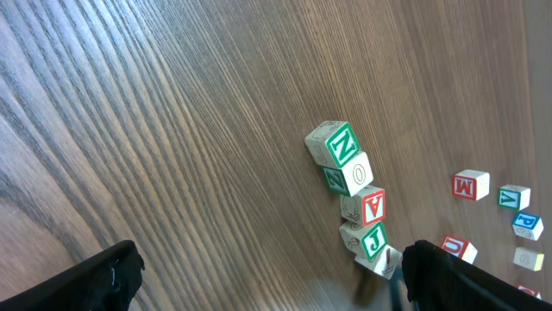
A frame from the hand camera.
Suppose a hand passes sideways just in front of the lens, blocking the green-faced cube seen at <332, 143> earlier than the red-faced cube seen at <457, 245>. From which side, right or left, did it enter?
Left.
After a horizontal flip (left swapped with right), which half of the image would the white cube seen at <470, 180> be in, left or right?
Left.
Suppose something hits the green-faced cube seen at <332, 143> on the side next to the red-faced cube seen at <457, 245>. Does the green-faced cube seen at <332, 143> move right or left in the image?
Left.
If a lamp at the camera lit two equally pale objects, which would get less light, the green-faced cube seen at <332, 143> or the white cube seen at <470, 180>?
The white cube.
